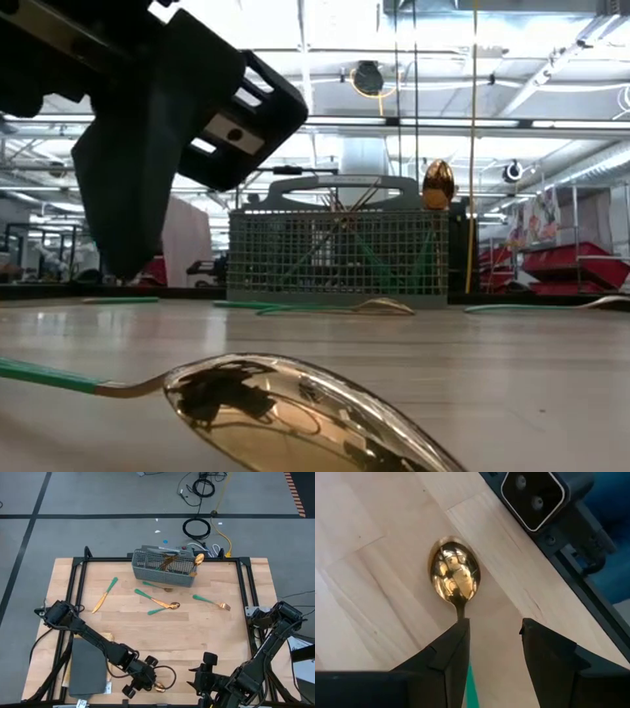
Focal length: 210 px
Q: How far does the camera sit from the spoon at (454, 576)?
A: 131 millimetres
Q: Looking through the gripper camera, what's the vertical distance between the gripper's aim line and the spoon at (454, 576)?
A: up by 20 millimetres
Q: How far laterally do the gripper fingers have to travel to be aligned with the spoon at (454, 576)?
A: left by 25 millimetres
